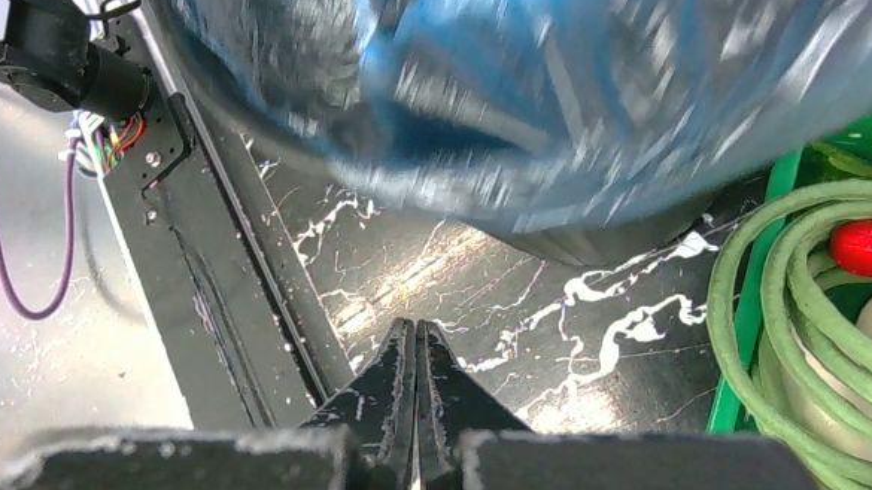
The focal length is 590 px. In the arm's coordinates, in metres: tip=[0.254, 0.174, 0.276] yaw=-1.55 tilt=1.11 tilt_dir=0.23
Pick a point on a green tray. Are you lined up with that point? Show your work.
Green tray: pixel (801, 169)
Spot straight below the gripper: (576, 359)
Offset right in the picture ≈ 0.135 m
Offset up in the picture ≈ 0.101 m
Picture right, in the arm's axes = (cos(yaw), sin(yaw)) = (cos(-1.55), sin(-1.55)) = (0.021, -1.000)
Picture up, in the arm's axes = (-sin(yaw), cos(yaw)) = (1.000, 0.021)
Move = offset right × picture right + offset up × picture up = 0.135 × (0.021, -1.000) + 0.101 × (1.000, 0.021) = (0.104, -0.133) m
Target = tip + move = (0.254, 0.174) + (0.104, -0.133) = (0.358, 0.041) m
Distance to move = √(0.104² + (-0.133)²) = 0.169 m
Lined up (within 0.02 m)? 0.169 ≥ 0.02, so no
